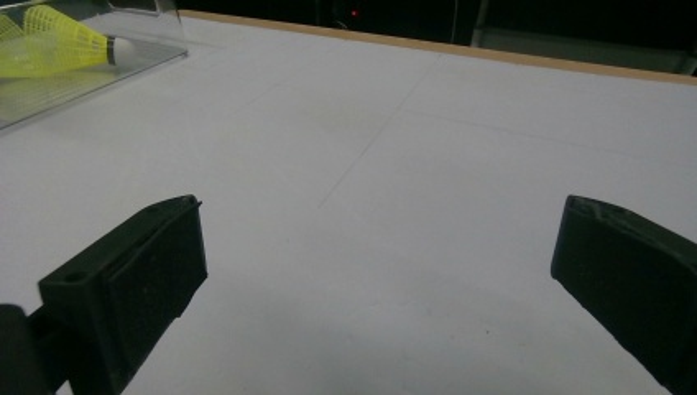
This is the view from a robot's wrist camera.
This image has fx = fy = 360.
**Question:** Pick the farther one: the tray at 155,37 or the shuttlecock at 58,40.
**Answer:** the tray

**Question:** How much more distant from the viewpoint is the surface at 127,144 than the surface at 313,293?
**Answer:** approx. 9.6 cm

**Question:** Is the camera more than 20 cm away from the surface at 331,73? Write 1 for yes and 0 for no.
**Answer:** 1

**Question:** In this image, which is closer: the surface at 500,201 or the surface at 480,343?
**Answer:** the surface at 480,343

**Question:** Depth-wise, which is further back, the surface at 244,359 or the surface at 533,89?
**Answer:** the surface at 533,89

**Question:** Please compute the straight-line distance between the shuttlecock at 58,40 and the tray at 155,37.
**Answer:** approx. 8.9 cm

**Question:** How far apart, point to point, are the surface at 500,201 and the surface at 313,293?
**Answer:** approx. 12.2 cm

